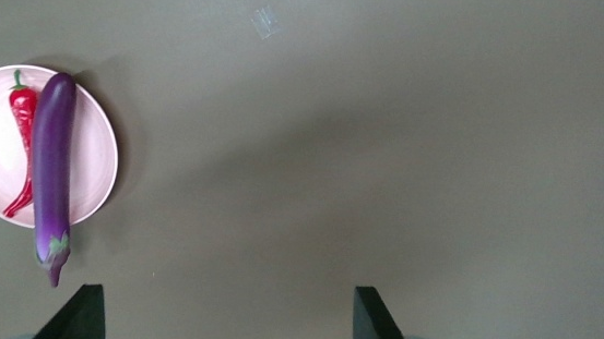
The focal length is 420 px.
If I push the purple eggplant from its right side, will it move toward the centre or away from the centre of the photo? away from the centre
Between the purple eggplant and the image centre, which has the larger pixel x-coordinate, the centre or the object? the centre
